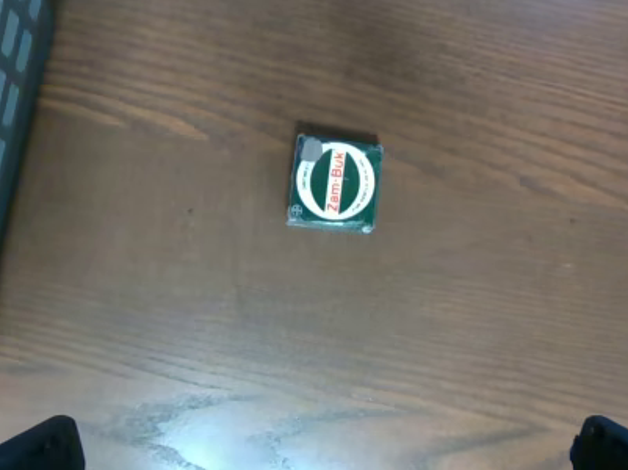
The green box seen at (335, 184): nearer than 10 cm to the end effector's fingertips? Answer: nope
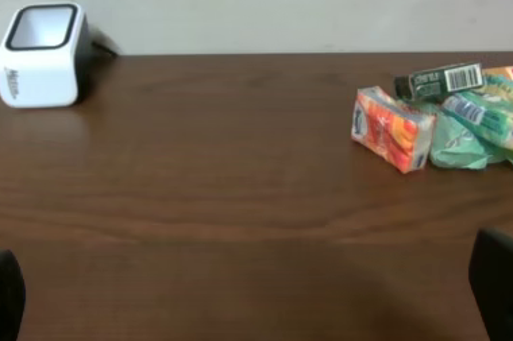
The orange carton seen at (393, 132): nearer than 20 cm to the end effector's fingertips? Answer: nope
